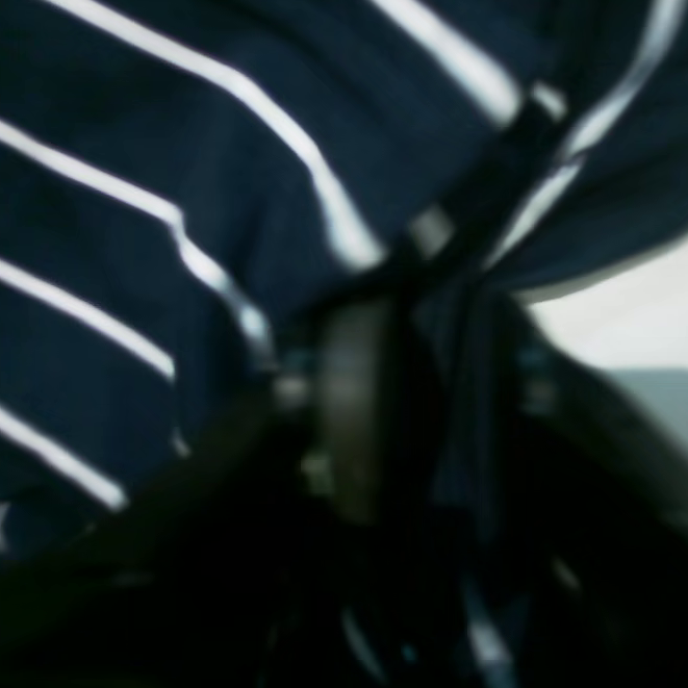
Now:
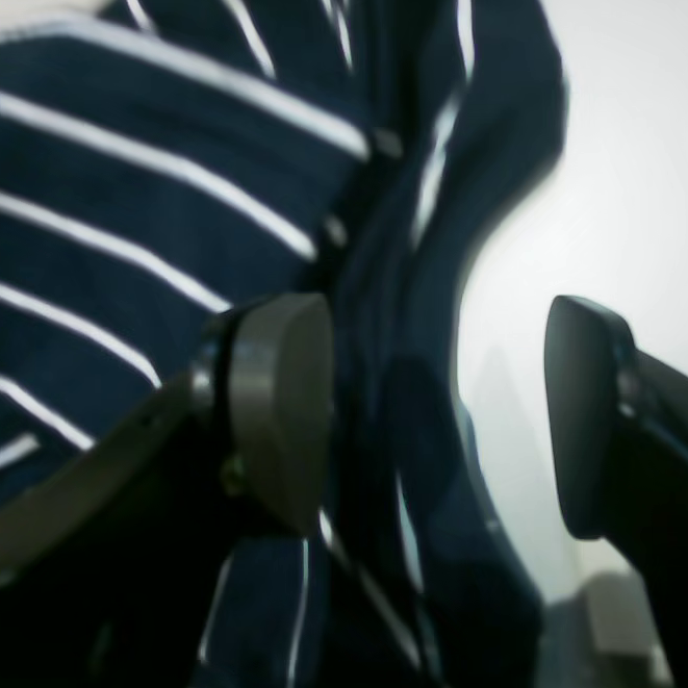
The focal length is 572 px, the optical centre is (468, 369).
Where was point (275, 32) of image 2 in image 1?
out of view
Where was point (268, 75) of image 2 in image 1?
out of view
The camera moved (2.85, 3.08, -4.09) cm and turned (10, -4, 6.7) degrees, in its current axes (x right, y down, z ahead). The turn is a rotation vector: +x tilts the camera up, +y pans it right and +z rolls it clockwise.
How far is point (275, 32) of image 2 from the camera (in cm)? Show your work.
Same point in image 1: out of view, so can't triangulate
Estimated depth ≈ 16.5 cm
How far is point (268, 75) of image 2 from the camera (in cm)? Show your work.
Same point in image 1: out of view, so can't triangulate
Estimated depth ≈ 16.4 cm
